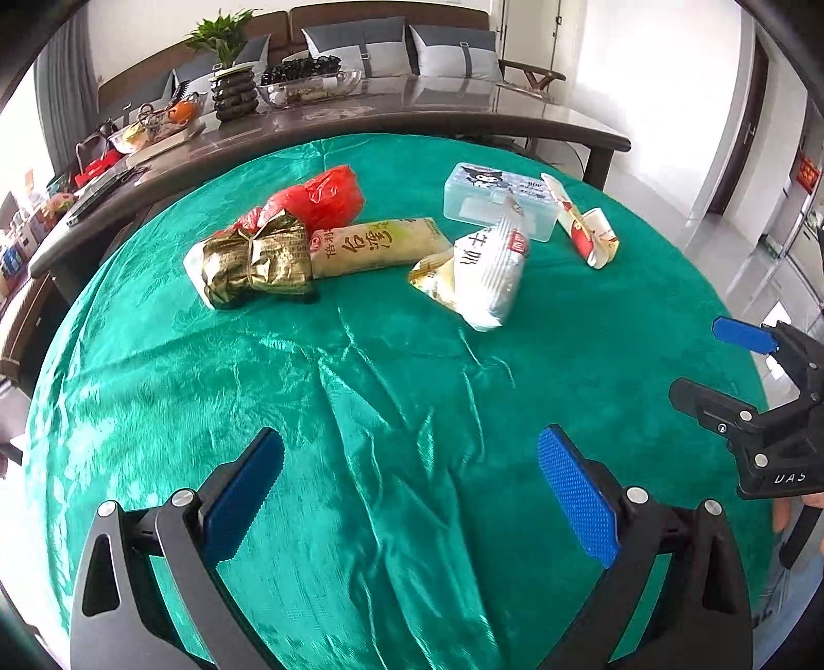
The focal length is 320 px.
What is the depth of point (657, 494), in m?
0.11
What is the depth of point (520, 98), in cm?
61.6
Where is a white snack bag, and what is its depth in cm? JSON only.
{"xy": [490, 268], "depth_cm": 12.3}
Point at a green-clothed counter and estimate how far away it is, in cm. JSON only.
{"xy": [361, 413], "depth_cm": 13.5}
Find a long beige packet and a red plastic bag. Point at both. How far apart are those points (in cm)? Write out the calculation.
Long beige packet: pixel (376, 245), depth ~ 18.1 cm
Red plastic bag: pixel (322, 196), depth ~ 17.2 cm
Gap in the image plane ~ 4.6 cm
Depth gap = 18.1 - 17.2 = 0.9 cm
Distance = sqrt(gap in the image plane**2 + depth gap**2) = sqrt(4.6**2 + 0.9**2) = 4.7 cm
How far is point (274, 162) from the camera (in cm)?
32.1
